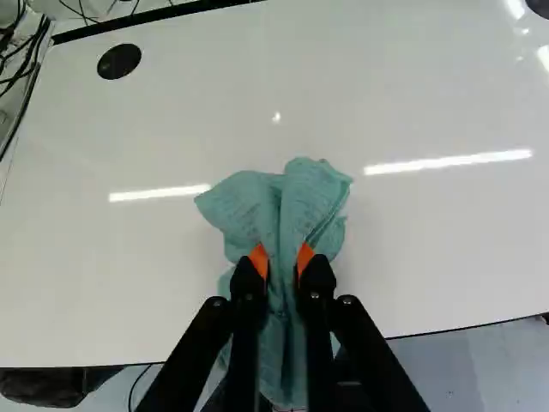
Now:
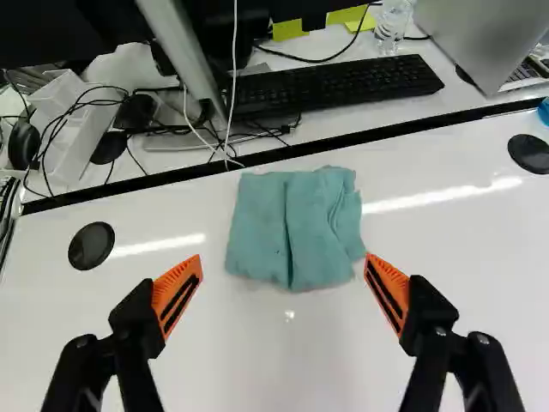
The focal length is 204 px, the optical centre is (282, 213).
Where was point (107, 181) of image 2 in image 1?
[133, 12]
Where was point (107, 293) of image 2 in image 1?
[136, 94]
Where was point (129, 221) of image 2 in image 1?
[155, 41]
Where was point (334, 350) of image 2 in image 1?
[349, 130]
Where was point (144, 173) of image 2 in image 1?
[170, 4]
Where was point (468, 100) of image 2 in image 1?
out of view
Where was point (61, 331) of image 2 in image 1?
[91, 124]
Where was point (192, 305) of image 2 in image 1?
[217, 100]
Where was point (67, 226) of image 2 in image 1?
[95, 49]
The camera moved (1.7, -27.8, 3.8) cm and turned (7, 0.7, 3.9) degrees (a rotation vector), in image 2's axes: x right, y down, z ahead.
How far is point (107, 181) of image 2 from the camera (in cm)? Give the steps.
Match in image 1: (133, 12)
Lens distortion: too large to triangulate
Depth by eye ~ 40.9 cm
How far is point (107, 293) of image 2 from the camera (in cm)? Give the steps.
Match in image 1: (136, 94)
Lens distortion: small
With the camera's turn undone = (136, 94) rotated by (-7, -0.7, -3.9) degrees = (134, 134)
Disparity in y = 134 - 293 = -159 px
Pixels from centre = 134 - 213 = -79 px
Depth = (focal length * move down - pixels from centre * move ahead) / disparity = (204 * (-27.8) - (-79) * 3.8) / (-159) = (-5671.2 - (-300.2)) / (-159) = -5371 / (-159) = 33.8 cm
